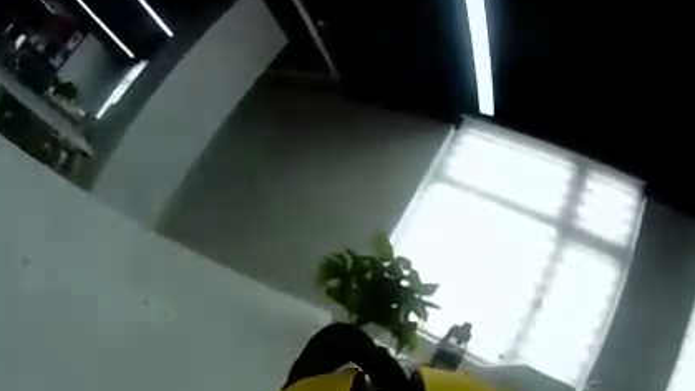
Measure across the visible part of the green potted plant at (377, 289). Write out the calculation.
Physical size ≈ 32.8 cm
Endpoints: (340, 252), (417, 328)
Size in the image = √((417 - 340)² + (328 - 252)²) = 108 px
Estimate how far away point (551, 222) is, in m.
2.408
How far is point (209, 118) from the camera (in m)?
2.495
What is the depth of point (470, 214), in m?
2.583
